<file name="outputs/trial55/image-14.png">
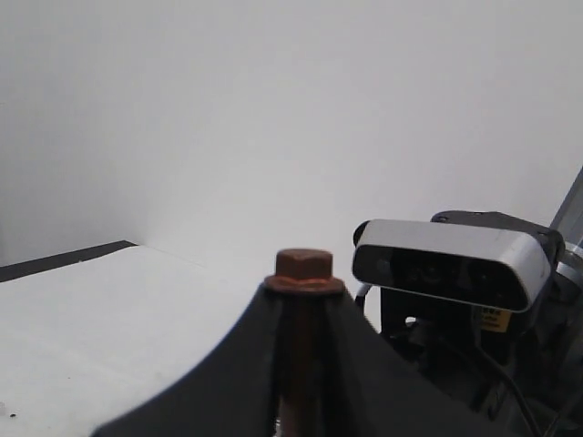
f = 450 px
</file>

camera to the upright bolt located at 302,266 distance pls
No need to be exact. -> approximately 111 mm
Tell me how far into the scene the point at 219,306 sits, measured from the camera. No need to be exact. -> approximately 693 mm
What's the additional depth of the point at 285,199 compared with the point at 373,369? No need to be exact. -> approximately 670 mm
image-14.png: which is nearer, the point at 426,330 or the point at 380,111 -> the point at 426,330
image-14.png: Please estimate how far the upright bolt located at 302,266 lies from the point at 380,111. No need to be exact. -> approximately 583 mm
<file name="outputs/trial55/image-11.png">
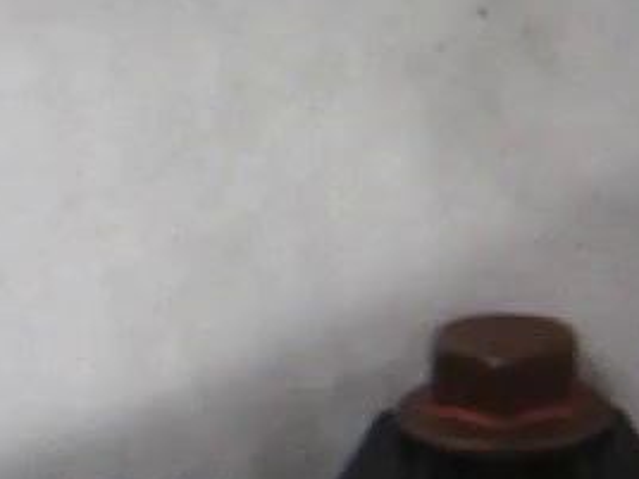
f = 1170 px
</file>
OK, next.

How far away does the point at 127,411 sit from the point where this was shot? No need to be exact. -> approximately 117 mm
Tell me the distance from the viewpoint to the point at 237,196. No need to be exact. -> approximately 112 mm
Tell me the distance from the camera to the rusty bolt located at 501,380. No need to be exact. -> approximately 107 mm
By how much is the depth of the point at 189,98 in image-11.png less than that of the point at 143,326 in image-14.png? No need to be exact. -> 473 mm
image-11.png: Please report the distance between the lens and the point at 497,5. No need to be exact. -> approximately 107 mm
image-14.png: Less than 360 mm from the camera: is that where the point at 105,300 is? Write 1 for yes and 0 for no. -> 0
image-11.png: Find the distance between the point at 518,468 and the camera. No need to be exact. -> approximately 104 mm
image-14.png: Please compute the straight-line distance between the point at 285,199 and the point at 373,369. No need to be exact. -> approximately 671 mm
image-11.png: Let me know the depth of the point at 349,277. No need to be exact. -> approximately 113 mm
